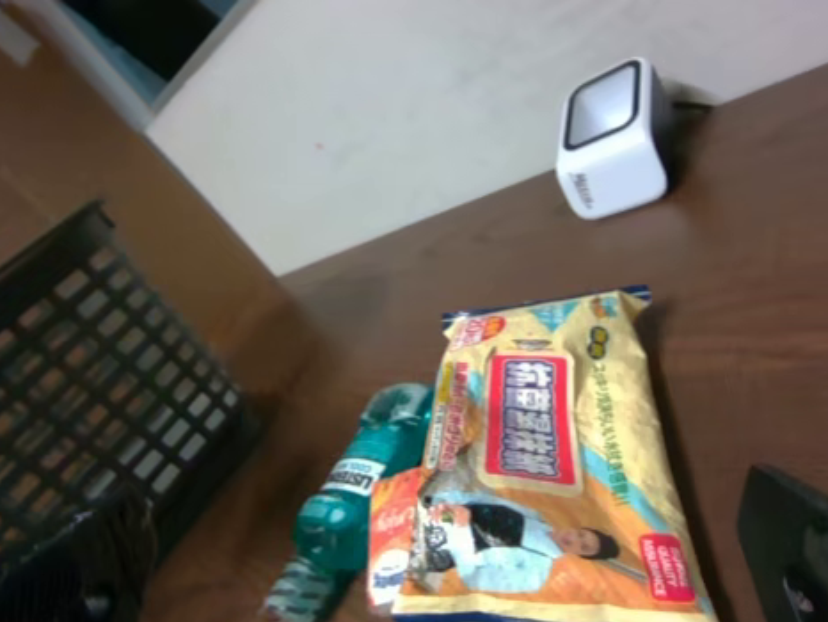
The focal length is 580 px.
| the packet located at (555, 557) lateral offset from the gripper axis | 5 cm to the right |
| the bottle lateral offset from the gripper axis | 3 cm to the left |
| end effector approach distance the packet located at (555, 557) | 10 cm |
| fingertip plane to the bottle | 24 cm |
